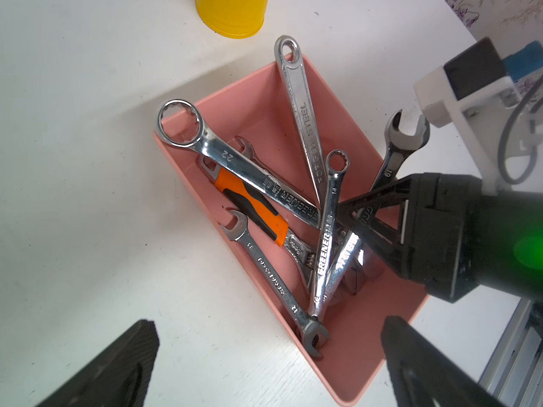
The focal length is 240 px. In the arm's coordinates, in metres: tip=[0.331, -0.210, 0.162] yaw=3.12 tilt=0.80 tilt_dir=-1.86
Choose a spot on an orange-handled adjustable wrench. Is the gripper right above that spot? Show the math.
Orange-handled adjustable wrench: pixel (252, 206)
Going straight down, the gripper lands at: (232, 294)
Gap right in the image ≈ 0.016 m
Gap up in the image ≈ 0.082 m
Image right, in the arm's axes = (cos(yaw), sin(yaw)) = (cos(3.12), sin(3.12)) = (-1.000, 0.022)
Image up, in the arm's axes = (-sin(yaw), cos(yaw)) = (-0.022, -1.000)
Move = gap right × image right + gap up × image up = 0.016 × (-1.000, 0.022) + 0.082 × (-0.022, -1.000) = (-0.018, -0.082) m
Target = tip + move = (0.331, -0.210) + (-0.018, -0.082) = (0.313, -0.292) m
Length of the move = √((-0.018)² + (-0.082)²) = 0.084 m
Lined up (within 0.02 m)? 0.084 ≥ 0.02, so no
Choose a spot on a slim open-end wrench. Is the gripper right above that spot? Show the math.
Slim open-end wrench: pixel (267, 277)
Going straight down, the gripper lands at: (232, 294)
Gap right in the image ≈ 0.034 m
Gap up in the image ≈ 0.016 m
Image right, in the arm's axes = (cos(yaw), sin(yaw)) = (cos(3.12), sin(3.12)) = (-1.000, 0.022)
Image up, in the arm's axes = (-sin(yaw), cos(yaw)) = (-0.022, -1.000)
Move = gap right × image right + gap up × image up = 0.034 × (-1.000, 0.022) + 0.016 × (-0.022, -1.000) = (-0.034, -0.015) m
Target = tip + move = (0.331, -0.210) + (-0.034, -0.015) = (0.297, -0.225) m
Length of the move = √((-0.034)² + (-0.015)²) = 0.037 m
Lined up (within 0.02 m)? 0.037 ≥ 0.02, so no
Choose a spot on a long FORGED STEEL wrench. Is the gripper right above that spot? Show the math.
Long FORGED STEEL wrench: pixel (304, 114)
Going straight down, the gripper lands at: (232, 294)
Gap right in the image ≈ 0.054 m
Gap up in the image ≈ 0.154 m
Image right, in the arm's axes = (cos(yaw), sin(yaw)) = (cos(3.12), sin(3.12)) = (-1.000, 0.022)
Image up, in the arm's axes = (-sin(yaw), cos(yaw)) = (-0.022, -1.000)
Move = gap right × image right + gap up × image up = 0.054 × (-1.000, 0.022) + 0.154 × (-0.022, -1.000) = (-0.057, -0.153) m
Target = tip + move = (0.331, -0.210) + (-0.057, -0.153) = (0.274, -0.363) m
Length of the move = √((-0.057)² + (-0.153)²) = 0.163 m
Lined up (within 0.02 m)? 0.163 ≥ 0.02, so no
